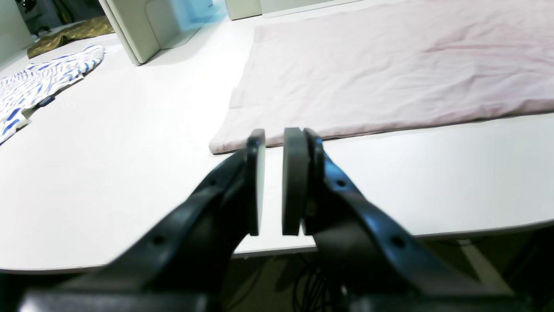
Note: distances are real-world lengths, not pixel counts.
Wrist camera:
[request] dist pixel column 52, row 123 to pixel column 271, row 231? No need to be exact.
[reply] approx. 18 inches
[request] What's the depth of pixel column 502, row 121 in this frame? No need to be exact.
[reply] approx. 9 inches
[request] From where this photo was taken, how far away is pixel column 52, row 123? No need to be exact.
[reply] approx. 17 inches
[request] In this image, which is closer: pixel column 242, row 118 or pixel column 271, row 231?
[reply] pixel column 271, row 231
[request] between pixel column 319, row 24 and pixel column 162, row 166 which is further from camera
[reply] pixel column 319, row 24
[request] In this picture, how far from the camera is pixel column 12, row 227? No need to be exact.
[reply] approx. 11 inches
